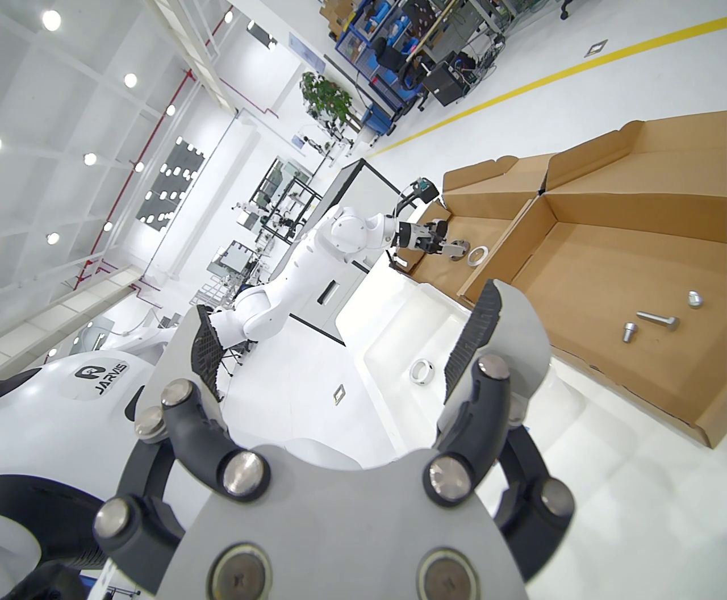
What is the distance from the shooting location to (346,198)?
113.8 centimetres

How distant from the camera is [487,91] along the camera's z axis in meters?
2.802

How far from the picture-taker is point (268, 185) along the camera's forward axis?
536.2 centimetres

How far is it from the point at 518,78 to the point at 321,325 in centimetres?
297.0

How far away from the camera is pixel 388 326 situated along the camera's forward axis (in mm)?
537

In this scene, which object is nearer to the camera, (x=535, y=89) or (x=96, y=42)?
(x=535, y=89)

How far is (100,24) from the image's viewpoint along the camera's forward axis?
2727 mm

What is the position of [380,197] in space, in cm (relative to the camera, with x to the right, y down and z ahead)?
(13.2, -42.0, 118.4)

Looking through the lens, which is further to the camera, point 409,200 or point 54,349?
point 54,349

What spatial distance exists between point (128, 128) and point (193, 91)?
1429mm

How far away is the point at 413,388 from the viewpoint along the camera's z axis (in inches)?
21.07

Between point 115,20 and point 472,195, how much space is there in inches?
191.36

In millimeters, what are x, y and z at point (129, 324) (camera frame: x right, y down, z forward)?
(-4522, 624, 5531)

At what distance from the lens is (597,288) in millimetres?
349

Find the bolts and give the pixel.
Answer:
(659, 321)

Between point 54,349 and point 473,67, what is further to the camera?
point 54,349

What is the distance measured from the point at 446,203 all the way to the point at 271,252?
498.4 centimetres

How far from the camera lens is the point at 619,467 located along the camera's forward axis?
0.803ft
